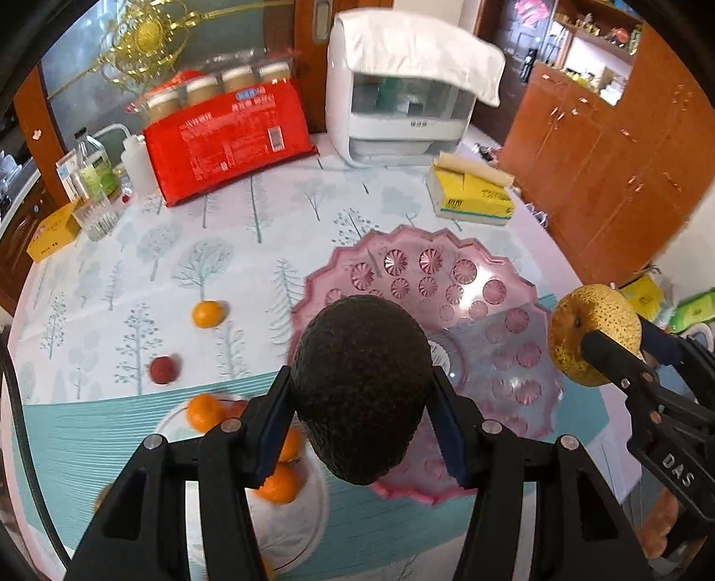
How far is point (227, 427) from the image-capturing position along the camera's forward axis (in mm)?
67

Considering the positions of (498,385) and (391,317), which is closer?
(391,317)

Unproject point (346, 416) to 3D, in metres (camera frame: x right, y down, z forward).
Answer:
(-0.004, 0.040, 0.082)

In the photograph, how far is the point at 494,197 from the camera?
390 millimetres

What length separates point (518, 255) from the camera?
39.6cm

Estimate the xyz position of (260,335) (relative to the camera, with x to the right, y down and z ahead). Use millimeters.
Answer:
(-107, 49, 291)

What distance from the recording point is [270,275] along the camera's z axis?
0.34 meters

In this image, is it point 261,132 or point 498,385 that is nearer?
point 498,385

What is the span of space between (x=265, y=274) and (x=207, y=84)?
0.34 meters

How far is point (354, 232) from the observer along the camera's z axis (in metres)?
0.39

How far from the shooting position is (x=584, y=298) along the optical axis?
0.13 m

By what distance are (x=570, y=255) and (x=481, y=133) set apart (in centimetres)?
177.9

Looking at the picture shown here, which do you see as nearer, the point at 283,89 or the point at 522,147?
the point at 283,89

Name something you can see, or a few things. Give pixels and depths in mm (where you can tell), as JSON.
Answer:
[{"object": "dark avocado", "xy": [361, 385], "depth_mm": 84}, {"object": "pink dish", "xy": [453, 284], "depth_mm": 314}, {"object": "tree-printed tablecloth", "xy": [178, 249], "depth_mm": 347}, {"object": "dark red round fruit", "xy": [163, 369], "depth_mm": 231}, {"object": "clear glass plate", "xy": [291, 530]}, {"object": "drinking glass", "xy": [96, 217]}]

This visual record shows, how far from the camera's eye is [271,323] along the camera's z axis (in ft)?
0.98

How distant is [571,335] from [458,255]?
19.0 centimetres

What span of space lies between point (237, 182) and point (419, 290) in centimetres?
36.4

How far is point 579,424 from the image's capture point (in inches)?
9.74
